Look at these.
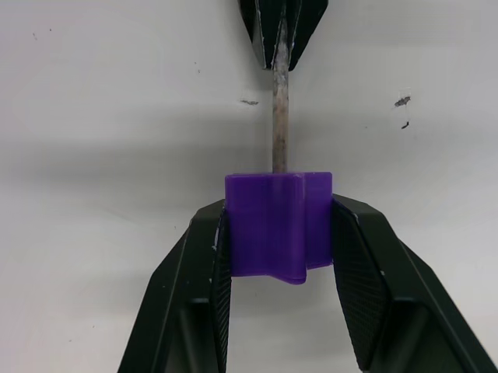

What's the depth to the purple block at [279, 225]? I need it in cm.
8 cm.

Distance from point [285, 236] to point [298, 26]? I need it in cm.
Somewhere around 6 cm.

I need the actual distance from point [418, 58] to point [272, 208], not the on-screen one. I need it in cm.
Approximately 9 cm.

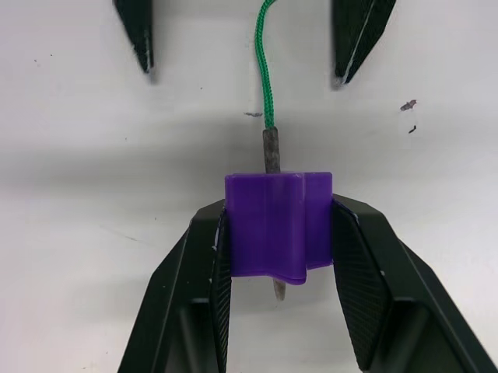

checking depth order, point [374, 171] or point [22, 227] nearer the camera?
Going with point [22, 227].

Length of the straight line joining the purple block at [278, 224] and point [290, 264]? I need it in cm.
Approximately 1 cm.

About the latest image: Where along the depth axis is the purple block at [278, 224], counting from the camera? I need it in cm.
8 cm or so.

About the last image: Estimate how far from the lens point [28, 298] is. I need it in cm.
9 cm.

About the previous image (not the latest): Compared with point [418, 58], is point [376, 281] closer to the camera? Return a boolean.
true

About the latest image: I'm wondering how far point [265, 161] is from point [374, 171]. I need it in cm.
approx 4 cm

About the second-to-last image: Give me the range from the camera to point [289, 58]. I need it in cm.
Roughly 9 cm.

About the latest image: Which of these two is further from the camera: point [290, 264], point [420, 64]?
Point [420, 64] is further away.

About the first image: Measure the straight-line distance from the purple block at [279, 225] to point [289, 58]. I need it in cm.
They're about 5 cm apart.

